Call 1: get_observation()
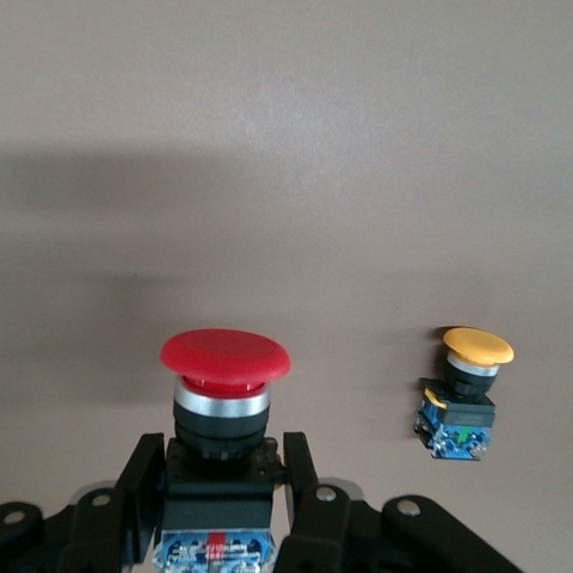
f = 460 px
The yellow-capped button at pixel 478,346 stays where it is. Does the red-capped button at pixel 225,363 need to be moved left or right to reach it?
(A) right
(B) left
A
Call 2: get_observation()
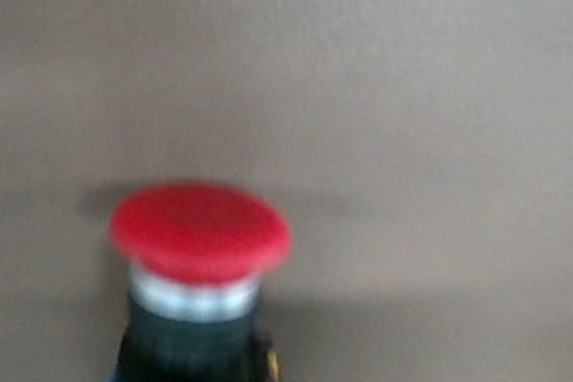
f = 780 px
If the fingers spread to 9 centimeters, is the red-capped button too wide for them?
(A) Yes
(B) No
B
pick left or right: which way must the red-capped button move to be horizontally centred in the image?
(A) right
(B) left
A
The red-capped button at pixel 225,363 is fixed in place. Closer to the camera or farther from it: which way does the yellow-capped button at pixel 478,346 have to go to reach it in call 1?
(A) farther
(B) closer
B
